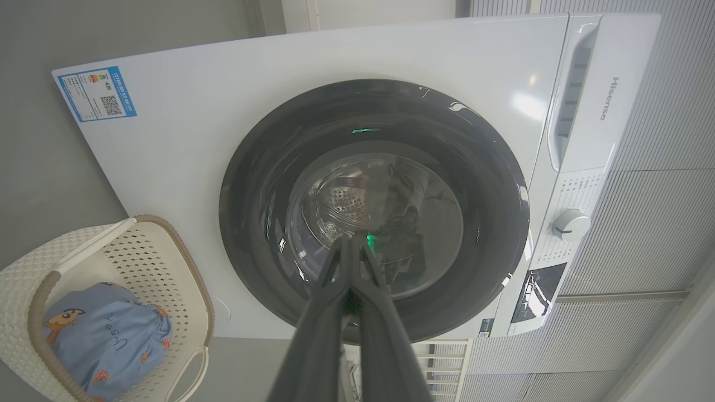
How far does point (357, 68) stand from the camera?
0.34 meters

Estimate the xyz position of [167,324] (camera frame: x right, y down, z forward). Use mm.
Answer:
(-330, 188, 469)

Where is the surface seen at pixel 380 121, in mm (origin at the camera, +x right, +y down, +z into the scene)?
(29, -121, 349)

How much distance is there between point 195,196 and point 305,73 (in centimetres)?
24.6

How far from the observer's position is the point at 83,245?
1.068 ft

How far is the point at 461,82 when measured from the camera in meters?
0.35

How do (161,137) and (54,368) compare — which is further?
(161,137)

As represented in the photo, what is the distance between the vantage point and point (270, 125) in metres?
0.34

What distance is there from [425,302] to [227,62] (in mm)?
480

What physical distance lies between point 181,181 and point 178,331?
28.7 centimetres

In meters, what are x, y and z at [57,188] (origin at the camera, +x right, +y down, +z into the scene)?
(-0.466, -0.045, 0.403)

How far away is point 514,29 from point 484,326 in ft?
1.74

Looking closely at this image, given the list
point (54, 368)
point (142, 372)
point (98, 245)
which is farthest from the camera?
point (142, 372)

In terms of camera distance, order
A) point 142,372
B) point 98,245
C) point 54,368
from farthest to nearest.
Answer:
point 142,372 > point 98,245 > point 54,368

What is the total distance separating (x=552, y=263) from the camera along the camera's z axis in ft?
1.63

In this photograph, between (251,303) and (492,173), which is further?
(251,303)

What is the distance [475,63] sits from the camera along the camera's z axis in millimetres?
337

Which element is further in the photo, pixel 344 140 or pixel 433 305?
pixel 433 305

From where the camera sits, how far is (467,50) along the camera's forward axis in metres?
0.33

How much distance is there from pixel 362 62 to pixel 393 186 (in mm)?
183

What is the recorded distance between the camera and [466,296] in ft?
1.56

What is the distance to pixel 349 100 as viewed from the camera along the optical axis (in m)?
0.34

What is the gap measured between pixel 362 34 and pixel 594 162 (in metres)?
0.38
